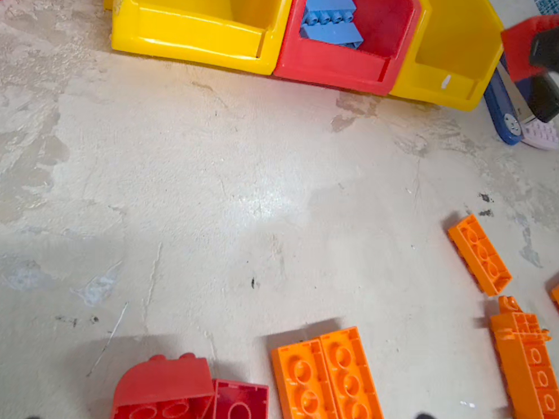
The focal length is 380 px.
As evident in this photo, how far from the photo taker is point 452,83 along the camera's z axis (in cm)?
39.5

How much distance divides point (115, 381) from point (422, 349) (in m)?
0.229

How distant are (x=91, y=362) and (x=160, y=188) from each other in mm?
106

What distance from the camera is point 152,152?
9.70 inches

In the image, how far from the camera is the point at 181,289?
224mm

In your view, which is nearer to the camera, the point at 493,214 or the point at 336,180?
the point at 336,180

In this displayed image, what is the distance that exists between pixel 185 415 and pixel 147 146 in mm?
156

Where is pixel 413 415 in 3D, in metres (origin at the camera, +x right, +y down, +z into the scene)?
(0.092, 0.136, 0.281)

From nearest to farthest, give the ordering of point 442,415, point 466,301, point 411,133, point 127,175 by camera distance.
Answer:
point 127,175
point 442,415
point 466,301
point 411,133

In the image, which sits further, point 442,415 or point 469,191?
point 469,191

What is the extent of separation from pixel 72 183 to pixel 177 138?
0.078 metres

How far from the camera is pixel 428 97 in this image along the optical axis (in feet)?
1.254

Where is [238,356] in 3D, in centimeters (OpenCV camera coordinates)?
(-2.7, 8.4, 22.8)

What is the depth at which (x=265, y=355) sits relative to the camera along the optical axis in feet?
0.781

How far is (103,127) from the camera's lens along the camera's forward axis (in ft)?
0.768

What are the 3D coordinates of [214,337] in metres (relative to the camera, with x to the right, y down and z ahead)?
(-0.041, 0.072, 0.225)

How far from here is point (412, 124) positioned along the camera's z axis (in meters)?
0.413

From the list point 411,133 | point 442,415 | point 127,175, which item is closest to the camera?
point 127,175

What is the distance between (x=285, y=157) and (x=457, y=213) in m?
0.194

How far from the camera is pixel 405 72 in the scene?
1.156ft

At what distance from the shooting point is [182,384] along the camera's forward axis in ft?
0.573

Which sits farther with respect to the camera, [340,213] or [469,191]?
[469,191]

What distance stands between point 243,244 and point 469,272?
0.226 meters
